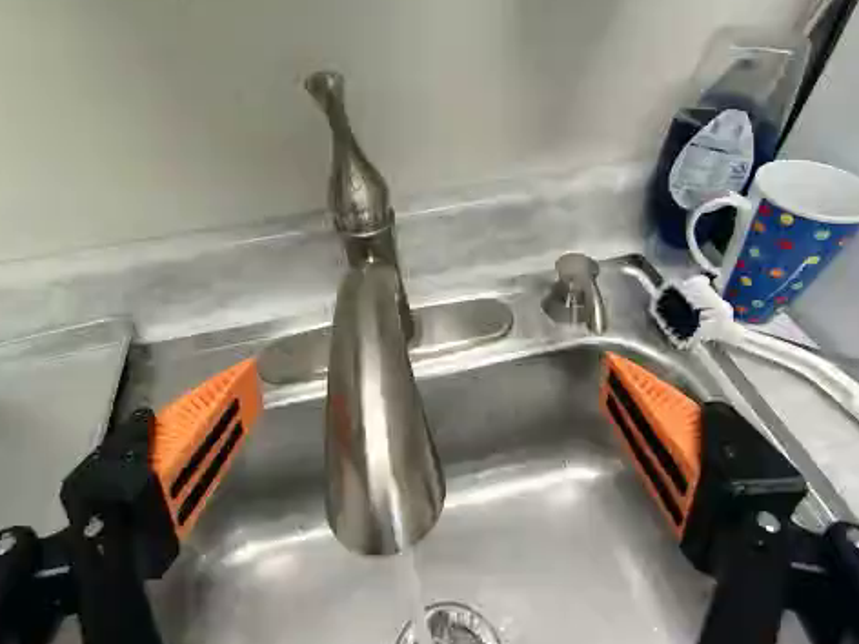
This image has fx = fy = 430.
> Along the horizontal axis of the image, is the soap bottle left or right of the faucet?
right
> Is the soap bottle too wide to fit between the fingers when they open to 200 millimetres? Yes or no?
no
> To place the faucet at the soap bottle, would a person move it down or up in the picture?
up
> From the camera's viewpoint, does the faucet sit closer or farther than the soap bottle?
closer
